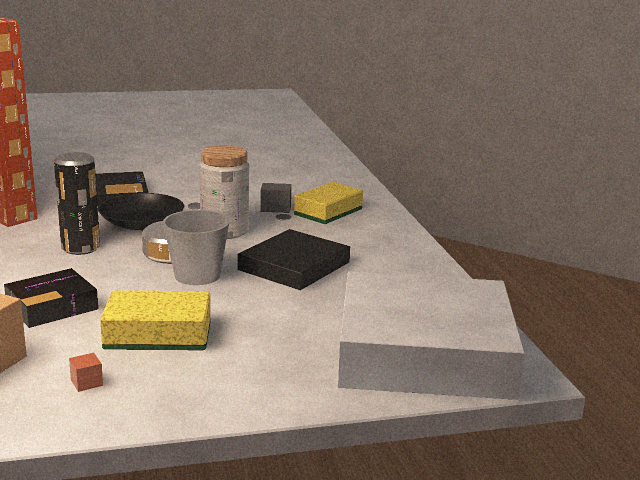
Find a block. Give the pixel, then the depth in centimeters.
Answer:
(86,371), 87.5 centimeters

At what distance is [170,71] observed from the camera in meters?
3.96

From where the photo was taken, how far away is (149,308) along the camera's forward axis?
0.97m

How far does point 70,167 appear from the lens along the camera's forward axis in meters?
1.15

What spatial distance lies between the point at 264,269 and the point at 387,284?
201 millimetres

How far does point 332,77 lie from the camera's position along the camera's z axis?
3.55 metres

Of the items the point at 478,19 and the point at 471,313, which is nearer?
the point at 471,313

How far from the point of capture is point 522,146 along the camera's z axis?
3.23 metres

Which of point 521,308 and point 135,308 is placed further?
point 521,308

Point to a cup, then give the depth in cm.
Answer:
[196, 248], 109.2 cm

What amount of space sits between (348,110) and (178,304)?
2659 millimetres

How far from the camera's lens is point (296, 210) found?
4.490 ft

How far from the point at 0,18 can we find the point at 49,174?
35.9 cm

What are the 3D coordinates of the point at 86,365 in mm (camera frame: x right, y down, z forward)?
(-236, 127, 876)

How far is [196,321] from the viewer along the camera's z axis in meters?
0.95

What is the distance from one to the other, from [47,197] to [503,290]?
78.4cm

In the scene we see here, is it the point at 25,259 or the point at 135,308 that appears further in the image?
the point at 25,259

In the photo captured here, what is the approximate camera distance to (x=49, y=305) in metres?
1.01

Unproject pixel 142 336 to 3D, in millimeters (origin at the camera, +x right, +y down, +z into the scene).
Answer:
(-195, 106, 954)
